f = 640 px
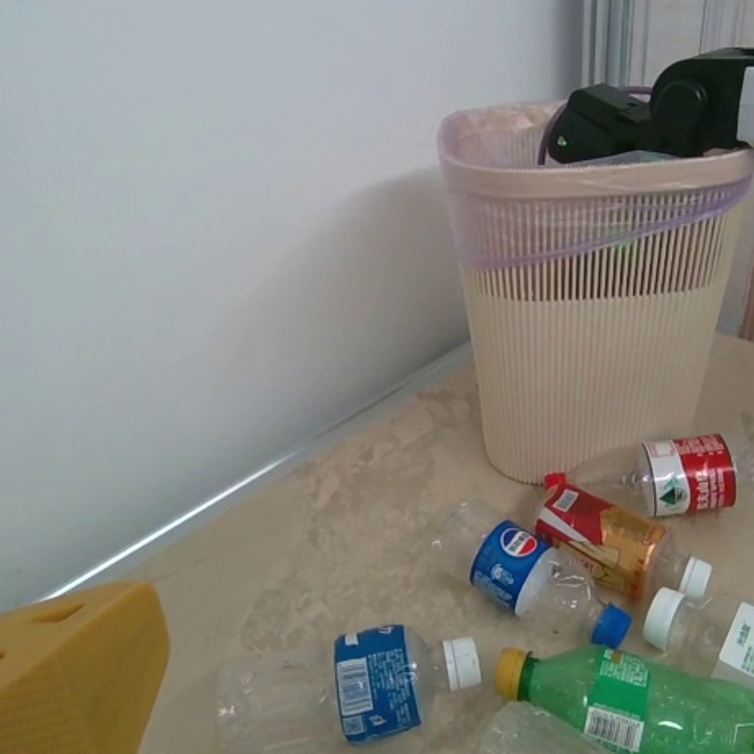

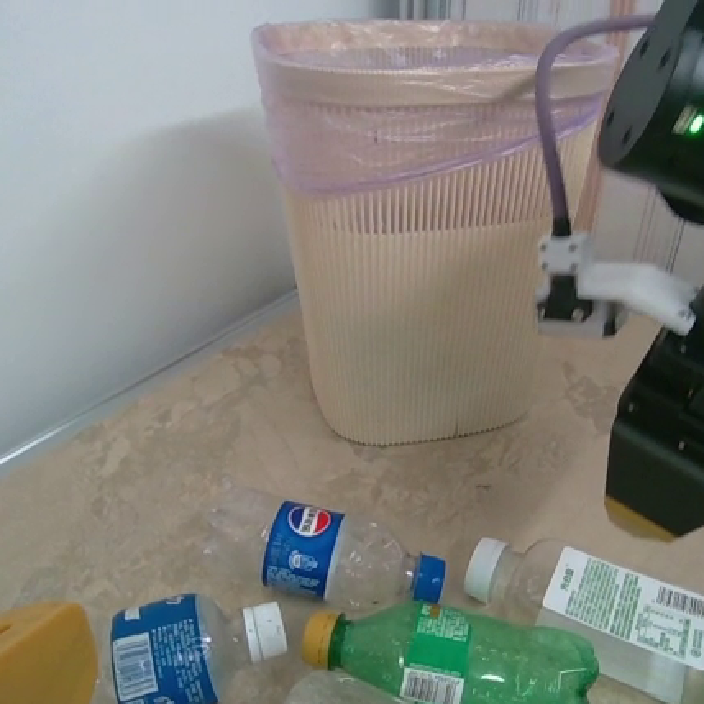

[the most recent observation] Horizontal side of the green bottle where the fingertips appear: left
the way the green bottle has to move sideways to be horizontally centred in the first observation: left.
